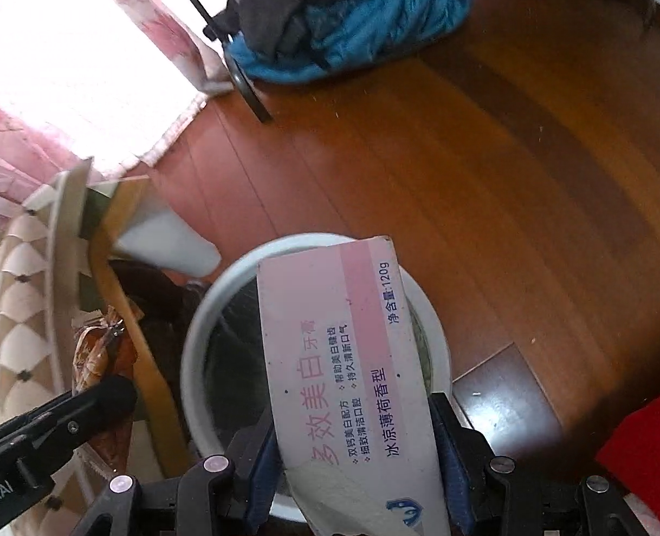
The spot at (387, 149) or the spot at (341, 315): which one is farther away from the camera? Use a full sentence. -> From the camera's viewpoint, the farther of the spot at (387, 149) and the spot at (341, 315) is the spot at (387, 149).
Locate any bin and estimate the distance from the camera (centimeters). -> (193, 348), 29.6 cm
